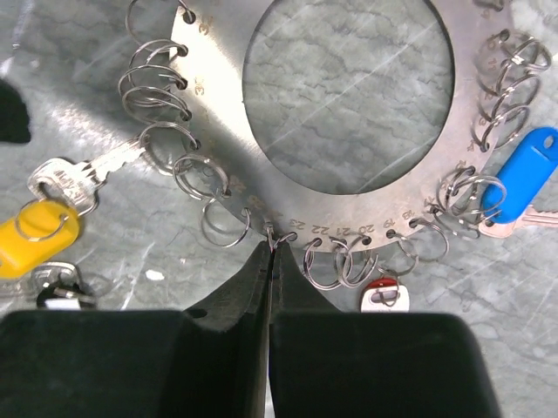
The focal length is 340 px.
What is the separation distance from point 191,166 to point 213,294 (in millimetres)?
69

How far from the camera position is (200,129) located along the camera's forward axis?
138mm

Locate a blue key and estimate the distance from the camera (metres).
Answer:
(520,170), 0.155 metres

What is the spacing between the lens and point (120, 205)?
14.7 centimetres

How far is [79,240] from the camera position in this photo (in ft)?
0.491

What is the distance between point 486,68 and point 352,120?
60 mm

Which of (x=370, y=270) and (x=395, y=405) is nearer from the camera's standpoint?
(x=395, y=405)

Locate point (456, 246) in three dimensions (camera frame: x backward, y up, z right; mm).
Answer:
(-169, -20, 85)

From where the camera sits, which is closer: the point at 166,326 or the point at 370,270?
the point at 166,326

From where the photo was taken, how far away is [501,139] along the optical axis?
15.3 cm

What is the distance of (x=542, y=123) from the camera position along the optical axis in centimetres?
15.3

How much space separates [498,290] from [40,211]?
22.1 centimetres

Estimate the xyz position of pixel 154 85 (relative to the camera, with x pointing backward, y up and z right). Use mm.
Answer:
(-132, 47, -51)

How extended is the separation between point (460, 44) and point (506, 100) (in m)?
0.033

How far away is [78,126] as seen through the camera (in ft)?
0.443

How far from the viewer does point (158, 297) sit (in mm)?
162

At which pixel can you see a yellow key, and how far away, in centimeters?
(35,233), 14.0 centimeters

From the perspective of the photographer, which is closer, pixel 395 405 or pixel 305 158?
pixel 395 405

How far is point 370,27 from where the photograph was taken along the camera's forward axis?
0.439 ft

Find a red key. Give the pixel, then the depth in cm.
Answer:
(381, 293), 17.2 cm

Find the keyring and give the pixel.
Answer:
[349,213]
